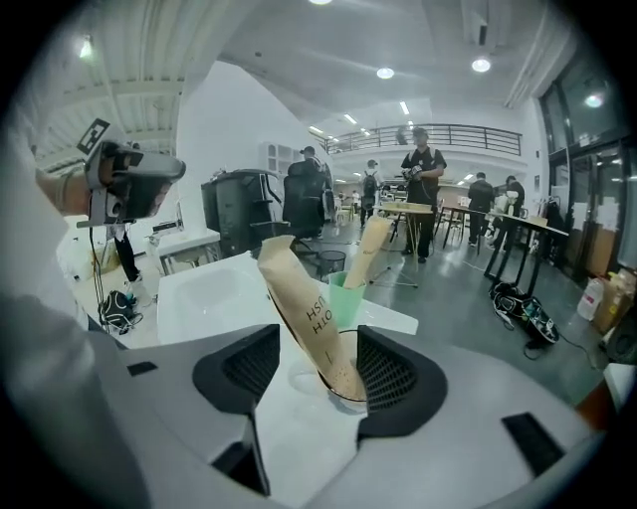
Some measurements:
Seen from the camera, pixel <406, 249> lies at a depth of 206 centimeters.
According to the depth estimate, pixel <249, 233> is 146 centimeters from the camera.
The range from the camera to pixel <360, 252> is 21 centimeters.
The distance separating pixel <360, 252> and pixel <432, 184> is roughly 192 centimeters.
